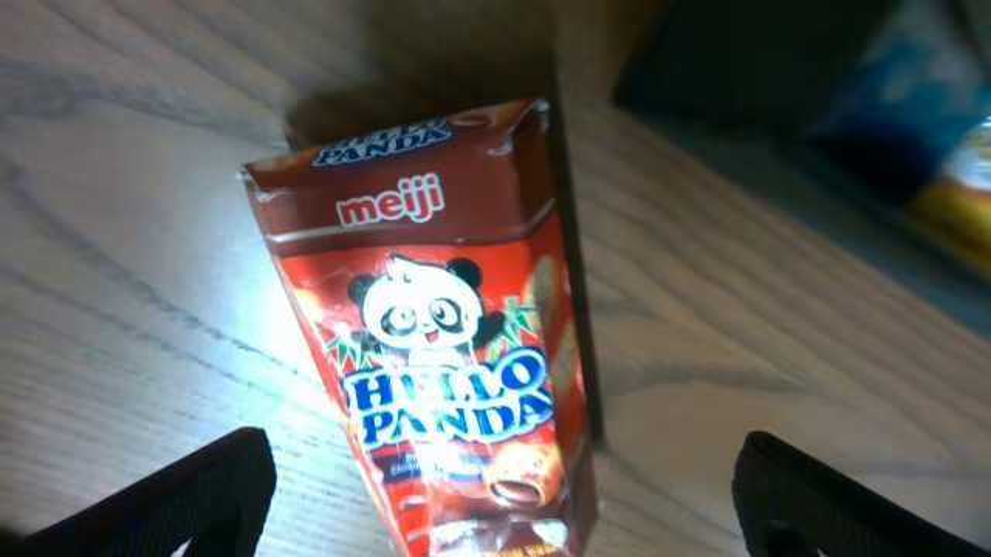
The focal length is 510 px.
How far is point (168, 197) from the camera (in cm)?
14.6
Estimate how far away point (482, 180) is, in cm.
11.1
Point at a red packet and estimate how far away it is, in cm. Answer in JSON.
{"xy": [408, 211], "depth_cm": 11.3}
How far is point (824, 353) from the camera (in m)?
0.194
